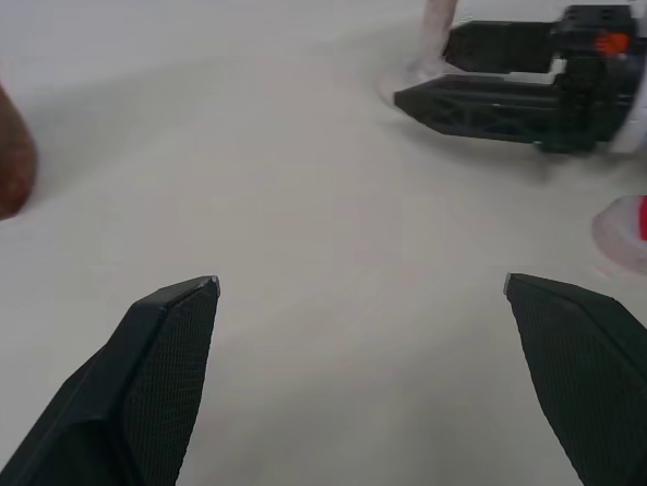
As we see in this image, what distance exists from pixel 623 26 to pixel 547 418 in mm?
182

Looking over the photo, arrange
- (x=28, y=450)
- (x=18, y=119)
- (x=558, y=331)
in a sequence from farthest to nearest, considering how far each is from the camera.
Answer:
(x=18, y=119) > (x=558, y=331) > (x=28, y=450)

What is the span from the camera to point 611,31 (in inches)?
7.09

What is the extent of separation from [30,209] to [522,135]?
227mm

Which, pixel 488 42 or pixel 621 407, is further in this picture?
pixel 488 42

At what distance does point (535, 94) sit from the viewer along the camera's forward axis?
0.613 feet

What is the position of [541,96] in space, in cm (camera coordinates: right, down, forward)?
(9.6, -6.5, 18.6)

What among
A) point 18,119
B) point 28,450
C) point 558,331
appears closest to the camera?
point 28,450

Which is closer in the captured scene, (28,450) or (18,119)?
(28,450)

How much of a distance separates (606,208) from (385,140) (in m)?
0.115

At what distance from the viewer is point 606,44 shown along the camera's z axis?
176 mm

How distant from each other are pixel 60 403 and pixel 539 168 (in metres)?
0.232

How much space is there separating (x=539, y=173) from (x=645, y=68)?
6.5cm

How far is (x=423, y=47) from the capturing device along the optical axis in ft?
0.784

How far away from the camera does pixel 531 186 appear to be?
21.5 centimetres

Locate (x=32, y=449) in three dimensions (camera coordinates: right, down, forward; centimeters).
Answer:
(-3.8, 2.7, 5.6)

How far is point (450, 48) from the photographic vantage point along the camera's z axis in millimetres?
246

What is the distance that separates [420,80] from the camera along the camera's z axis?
0.264m

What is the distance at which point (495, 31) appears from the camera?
0.763 ft

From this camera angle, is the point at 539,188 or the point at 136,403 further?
the point at 539,188

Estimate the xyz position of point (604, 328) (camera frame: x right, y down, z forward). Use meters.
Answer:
(0.046, 0.014, 0.068)

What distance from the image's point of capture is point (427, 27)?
0.228 metres

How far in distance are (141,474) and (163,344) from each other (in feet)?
0.063
